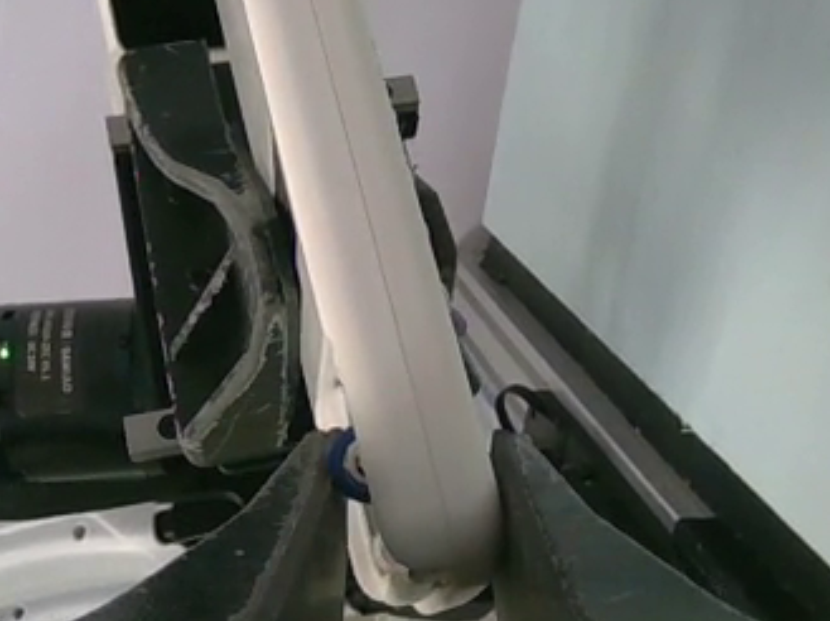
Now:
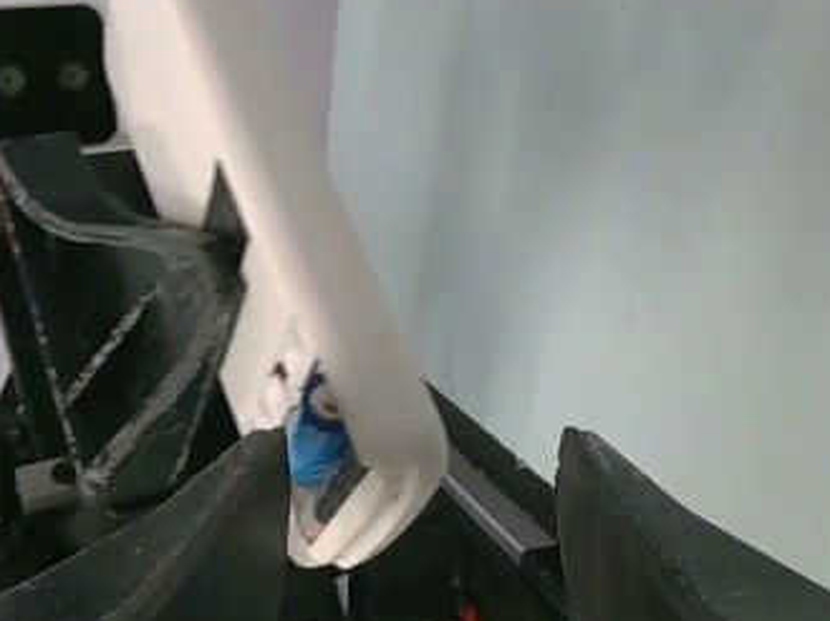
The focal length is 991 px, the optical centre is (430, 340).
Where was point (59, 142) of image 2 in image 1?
moved
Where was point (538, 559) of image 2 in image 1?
[691, 529]
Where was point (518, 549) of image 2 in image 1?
[673, 517]
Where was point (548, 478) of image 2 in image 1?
[715, 447]
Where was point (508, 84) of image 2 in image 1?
[721, 21]
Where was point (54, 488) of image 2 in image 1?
moved
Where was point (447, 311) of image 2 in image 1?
[623, 260]
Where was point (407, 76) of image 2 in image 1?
[607, 9]
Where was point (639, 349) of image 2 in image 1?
out of view
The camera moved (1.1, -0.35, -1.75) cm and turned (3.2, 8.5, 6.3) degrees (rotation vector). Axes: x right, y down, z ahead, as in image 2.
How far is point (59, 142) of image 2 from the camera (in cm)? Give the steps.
Match in image 1: it moved, so can't triangulate
Estimated depth: about 26.4 cm
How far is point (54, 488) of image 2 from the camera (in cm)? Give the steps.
Match in image 1: it moved, so can't triangulate
Estimated depth: about 23.1 cm
